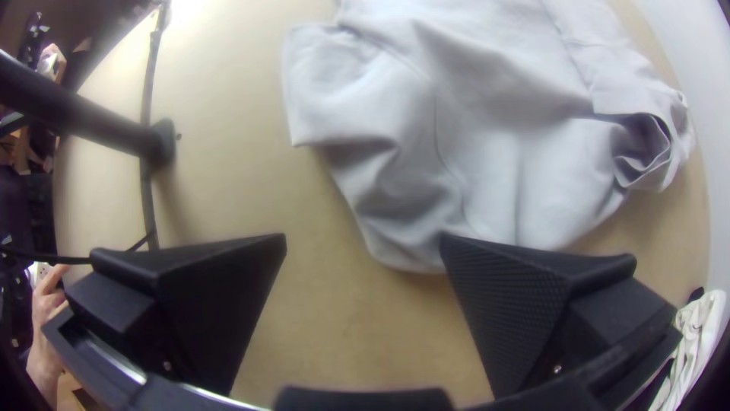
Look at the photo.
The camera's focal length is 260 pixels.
estimated 3D distance, the spot at column 476, row 247 to the spot at column 201, row 218 - 18.9 cm.
farther object (the spot at column 381, row 250 | the spot at column 157, row 60) - The spot at column 157, row 60.
the spot at column 309, row 205 camera range - 16.8 cm.
range to the spot at column 148, row 91 - 20.1 cm.
the spot at column 381, row 250 to the spot at column 309, row 205 dist - 6.1 cm.
Distance (the spot at column 157, row 60, the spot at column 189, row 32) - 5.3 cm.
